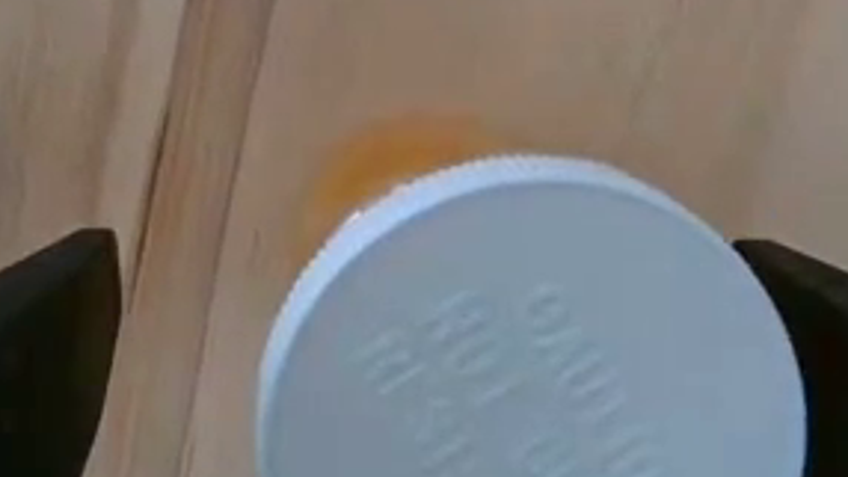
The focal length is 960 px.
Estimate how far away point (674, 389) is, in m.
0.078
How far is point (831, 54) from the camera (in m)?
0.141
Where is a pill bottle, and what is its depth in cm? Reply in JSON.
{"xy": [529, 395], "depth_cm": 7.7}
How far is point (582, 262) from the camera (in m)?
0.077
